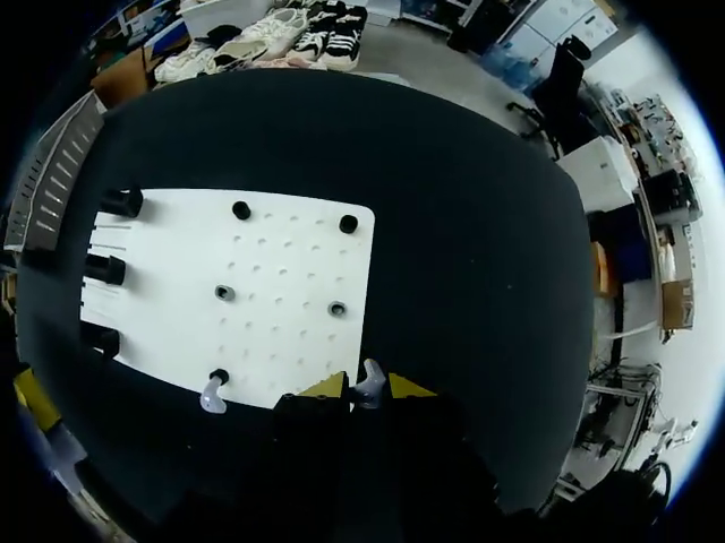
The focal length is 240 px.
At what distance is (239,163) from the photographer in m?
0.167

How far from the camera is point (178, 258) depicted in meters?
0.141

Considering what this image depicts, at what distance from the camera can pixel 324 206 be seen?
0.170 m

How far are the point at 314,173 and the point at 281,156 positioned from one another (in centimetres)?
3.5

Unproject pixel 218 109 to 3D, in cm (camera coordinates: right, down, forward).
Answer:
(-15.9, -18.7, 16.5)

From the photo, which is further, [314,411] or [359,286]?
[359,286]

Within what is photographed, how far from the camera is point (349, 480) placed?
0.159m

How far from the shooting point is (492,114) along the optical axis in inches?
52.65

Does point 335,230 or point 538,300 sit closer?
point 335,230

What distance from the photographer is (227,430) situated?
143 millimetres

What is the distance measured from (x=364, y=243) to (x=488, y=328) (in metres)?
0.138

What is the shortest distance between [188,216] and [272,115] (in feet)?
0.411

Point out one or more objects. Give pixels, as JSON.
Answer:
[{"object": "small white earbud", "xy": [370, 381]}]

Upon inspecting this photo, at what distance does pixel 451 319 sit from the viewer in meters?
0.192

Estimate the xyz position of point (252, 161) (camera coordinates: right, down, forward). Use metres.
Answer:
(-0.100, -0.106, 0.169)

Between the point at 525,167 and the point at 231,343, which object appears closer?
the point at 231,343

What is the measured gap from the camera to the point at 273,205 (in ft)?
0.531

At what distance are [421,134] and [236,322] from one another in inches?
9.63
